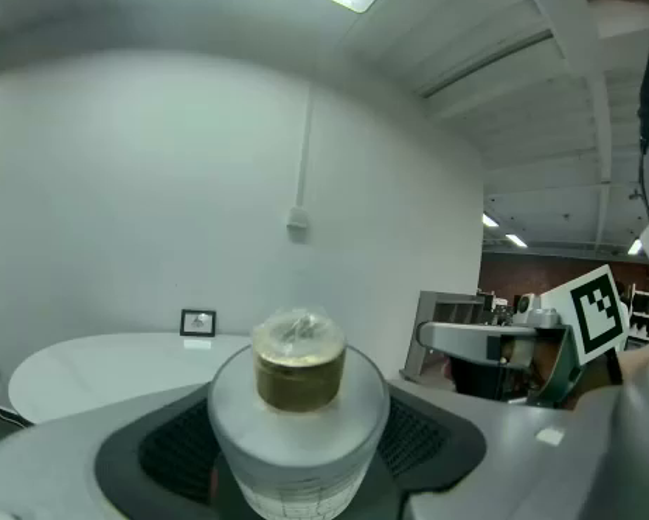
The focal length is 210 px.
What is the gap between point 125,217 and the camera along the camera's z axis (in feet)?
2.234

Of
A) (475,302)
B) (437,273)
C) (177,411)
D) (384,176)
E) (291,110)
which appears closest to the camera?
(177,411)

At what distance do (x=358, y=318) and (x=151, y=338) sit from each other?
110.7 cm

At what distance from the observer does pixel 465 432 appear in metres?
0.045

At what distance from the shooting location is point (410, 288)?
1501 mm

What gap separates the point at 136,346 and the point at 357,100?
1.810 meters

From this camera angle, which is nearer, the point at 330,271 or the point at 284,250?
the point at 284,250

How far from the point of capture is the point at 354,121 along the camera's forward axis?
4.115 ft

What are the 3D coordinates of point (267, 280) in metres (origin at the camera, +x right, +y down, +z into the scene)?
(-0.275, 0.097, 0.995)

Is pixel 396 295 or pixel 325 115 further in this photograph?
pixel 396 295

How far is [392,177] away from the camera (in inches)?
55.26

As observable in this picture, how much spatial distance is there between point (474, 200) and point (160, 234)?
2664mm

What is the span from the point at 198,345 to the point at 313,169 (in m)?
1.025

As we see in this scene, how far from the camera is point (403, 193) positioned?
1456mm

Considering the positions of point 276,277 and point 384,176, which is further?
point 384,176

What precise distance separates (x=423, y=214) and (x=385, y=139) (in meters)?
0.607

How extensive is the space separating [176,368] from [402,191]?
1.599 meters

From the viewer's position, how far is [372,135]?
132.3 cm

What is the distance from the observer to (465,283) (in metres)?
1.936

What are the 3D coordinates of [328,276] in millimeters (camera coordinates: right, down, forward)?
(20, 88, 1159)

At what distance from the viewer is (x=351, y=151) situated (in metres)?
1.238

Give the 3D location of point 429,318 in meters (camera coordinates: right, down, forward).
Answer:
(0.772, 0.411, 1.453)

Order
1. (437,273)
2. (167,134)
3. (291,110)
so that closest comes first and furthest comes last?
(167,134) < (291,110) < (437,273)
